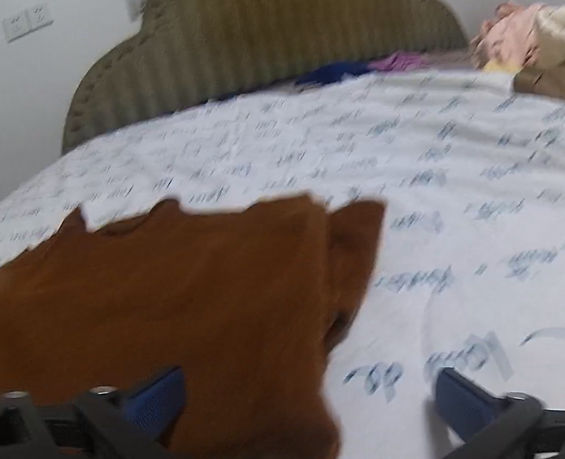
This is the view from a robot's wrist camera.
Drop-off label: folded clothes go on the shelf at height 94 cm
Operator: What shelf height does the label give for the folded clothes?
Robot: 94 cm
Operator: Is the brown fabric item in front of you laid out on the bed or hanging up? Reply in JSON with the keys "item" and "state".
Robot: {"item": "brown fabric item", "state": "laid out on the bed"}
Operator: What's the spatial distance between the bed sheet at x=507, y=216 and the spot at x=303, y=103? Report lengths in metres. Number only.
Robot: 0.489
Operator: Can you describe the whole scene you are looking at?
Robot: You are looking across a bed covered with a white sheet printed with blue-grey writing, with a brown piece of fabric lying on it in the foreground. Behind it is a striped, padded headboard, with dark blue, purple and pink fabrics near the far edge of the bed. A pale wall with sockets or switches is at the upper left, and your two gripper fingers show at the bottom.
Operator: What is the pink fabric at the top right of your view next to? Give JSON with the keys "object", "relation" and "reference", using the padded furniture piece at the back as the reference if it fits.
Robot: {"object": "pink fabric", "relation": "next to", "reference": "headboard"}
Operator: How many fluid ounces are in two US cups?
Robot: 16 fluid ounces
